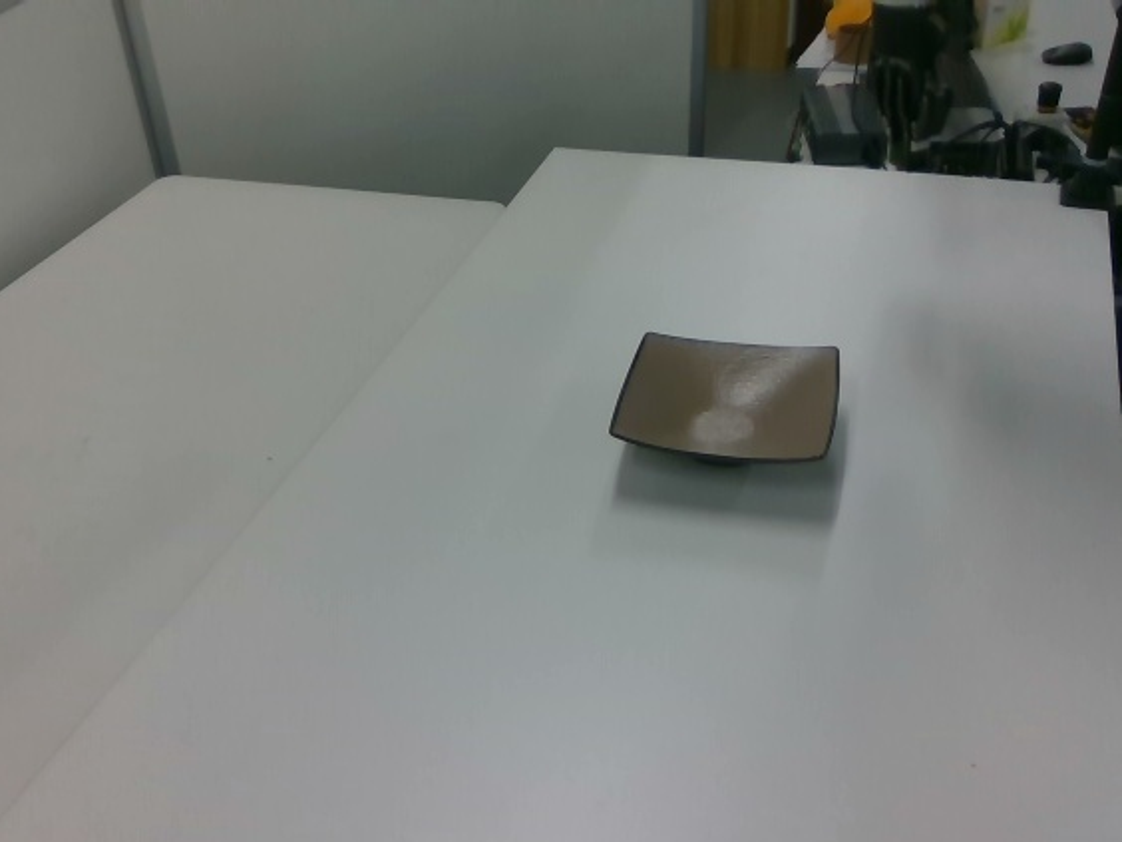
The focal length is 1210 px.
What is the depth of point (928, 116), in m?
1.232
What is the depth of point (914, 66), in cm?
123.2
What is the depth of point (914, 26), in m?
1.201
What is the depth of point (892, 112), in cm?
130.1
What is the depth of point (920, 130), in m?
1.250
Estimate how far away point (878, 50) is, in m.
1.238
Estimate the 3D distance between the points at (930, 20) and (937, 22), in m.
0.009
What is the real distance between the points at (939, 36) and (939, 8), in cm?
2.7
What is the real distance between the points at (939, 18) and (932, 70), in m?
0.049
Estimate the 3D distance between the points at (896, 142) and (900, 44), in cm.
13.1
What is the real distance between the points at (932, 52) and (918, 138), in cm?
8.5
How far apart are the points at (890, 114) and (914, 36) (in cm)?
10.8
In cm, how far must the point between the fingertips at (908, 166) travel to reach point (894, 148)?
2.5
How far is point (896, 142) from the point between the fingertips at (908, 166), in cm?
2.9
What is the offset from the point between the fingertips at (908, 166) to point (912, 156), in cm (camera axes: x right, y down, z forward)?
-0.7, -0.3, -3.1
